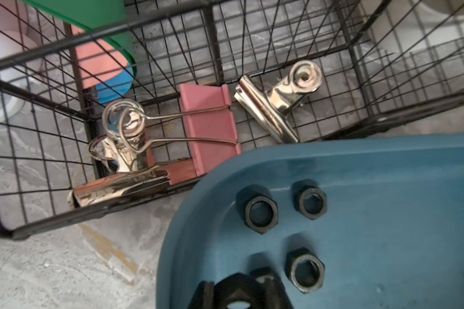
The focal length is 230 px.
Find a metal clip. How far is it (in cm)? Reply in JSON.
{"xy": [268, 106], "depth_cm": 14.5}
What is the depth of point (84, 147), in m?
0.154
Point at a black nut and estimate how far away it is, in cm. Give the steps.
Pixel: (305, 267)
Opposite edges: (292, 282), (317, 257)
Span in pixels = sqrt((317 - 292)**2 + (282 - 257)**2) = 35 px
Real span ~ 2.1 cm
Distance = focal length * real span / span in pixels = 230 * 2.1 / 35 = 13.8 cm
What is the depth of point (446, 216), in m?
0.151
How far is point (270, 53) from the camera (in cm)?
15.7
